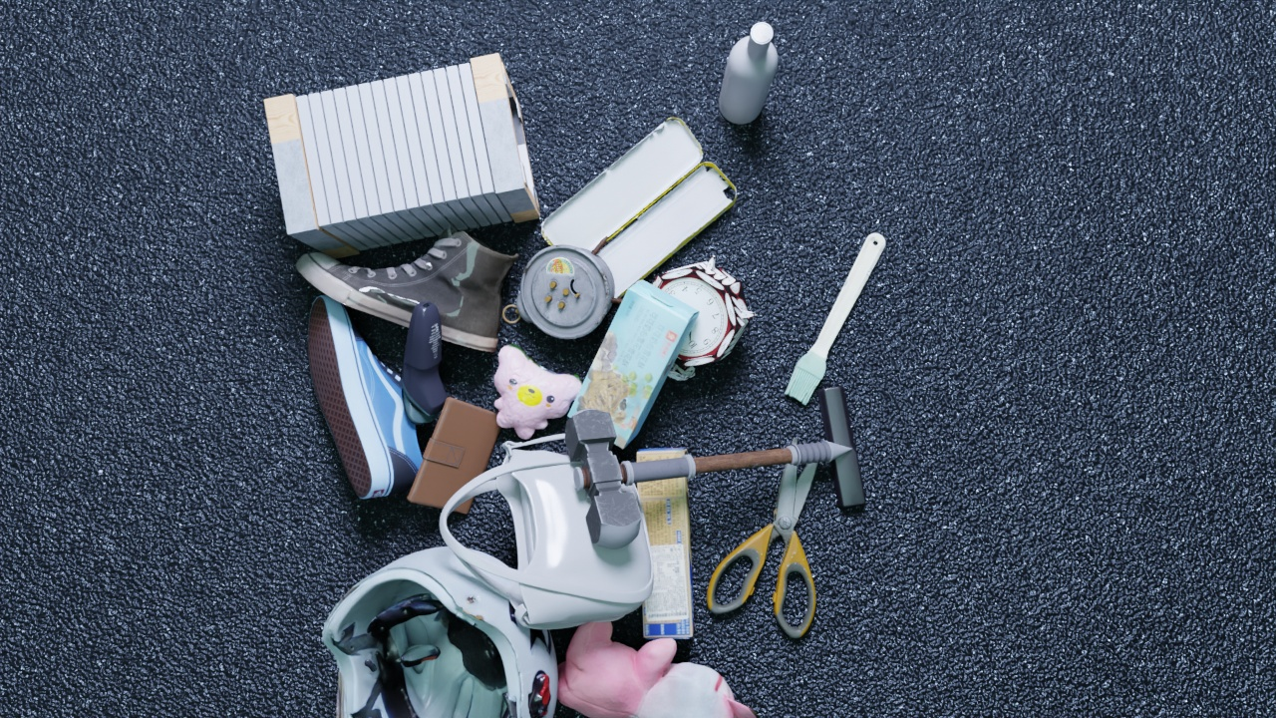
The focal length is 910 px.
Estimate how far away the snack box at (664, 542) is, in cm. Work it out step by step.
Edge pixels: (661, 448), (668, 637)
Real span across the line of sight ≈ 21.1 cm
Span in pixels = √((668 - 661)² + (637 - 448)²) = 189 px
Depth = focal length × real span / span in pixels = 910 × 21.1 / 189 = 101.6 cm
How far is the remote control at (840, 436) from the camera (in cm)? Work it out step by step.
Edge pixels: (829, 387), (854, 508)
Real span across the line of sight ≈ 14.1 cm
Span in pixels = √((854 - 829)² + (508 - 387)²) = 124 px
Depth = focal length × real span / span in pixels = 910 × 14.1 / 124 = 103.5 cm
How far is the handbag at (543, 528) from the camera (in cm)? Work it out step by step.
Edge pixels: (484, 471), (627, 614)
Real span across the line of sight ≈ 20.8 cm
Span in pixels = √((627 - 484)² + (614 - 471)²) = 202 px
Depth = focal length × real span / span in pixels = 910 × 20.8 / 202 = 93.7 cm
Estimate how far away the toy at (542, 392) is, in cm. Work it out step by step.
Edge pixels: (498, 353), (578, 392)
Real span across the line of sight ≈ 10.1 cm
Span in pixels = √((578 - 498)² + (392 - 353)²) = 89 px
Depth = focal length × real span / span in pixels = 910 × 10.1 / 89 = 103.3 cm
